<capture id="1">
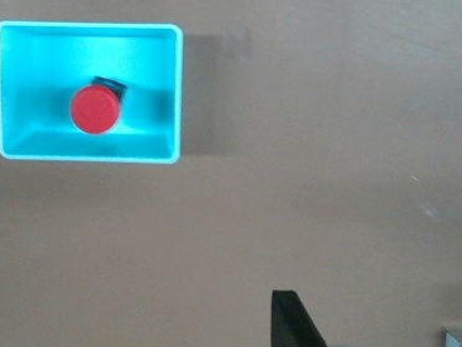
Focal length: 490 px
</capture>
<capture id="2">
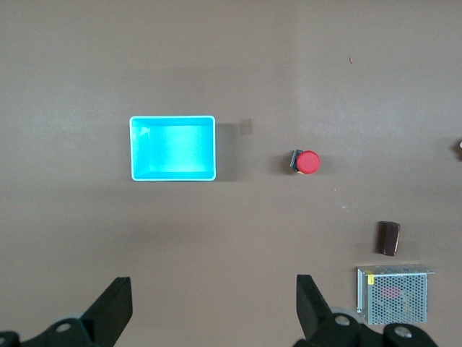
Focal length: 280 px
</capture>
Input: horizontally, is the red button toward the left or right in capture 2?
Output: right
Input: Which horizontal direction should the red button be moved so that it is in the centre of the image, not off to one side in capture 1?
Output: right
